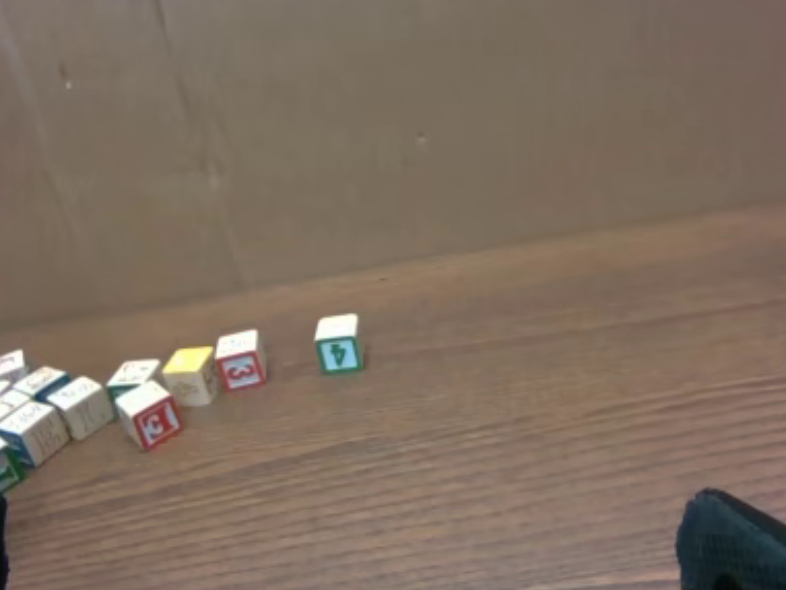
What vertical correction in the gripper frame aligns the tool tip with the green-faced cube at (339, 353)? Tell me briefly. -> Go 178 mm down.
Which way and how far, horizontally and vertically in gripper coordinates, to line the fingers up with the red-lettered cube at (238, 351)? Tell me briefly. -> Move 89 mm left and 178 mm down.
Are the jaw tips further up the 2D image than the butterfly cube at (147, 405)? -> No.
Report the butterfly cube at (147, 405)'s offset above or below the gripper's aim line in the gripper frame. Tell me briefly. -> It's 188 mm down.
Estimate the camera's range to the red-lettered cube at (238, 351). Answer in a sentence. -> From the viewpoint of this photo, the red-lettered cube at (238, 351) is 481 mm away.
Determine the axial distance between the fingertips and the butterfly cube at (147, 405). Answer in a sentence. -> Depth-wise, along the approach, the butterfly cube at (147, 405) lies in front of the fingers by 290 mm.
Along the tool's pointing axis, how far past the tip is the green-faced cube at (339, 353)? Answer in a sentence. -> Measured along the approach axis, the fingertips are short of the green-faced cube at (339, 353) by 340 mm.
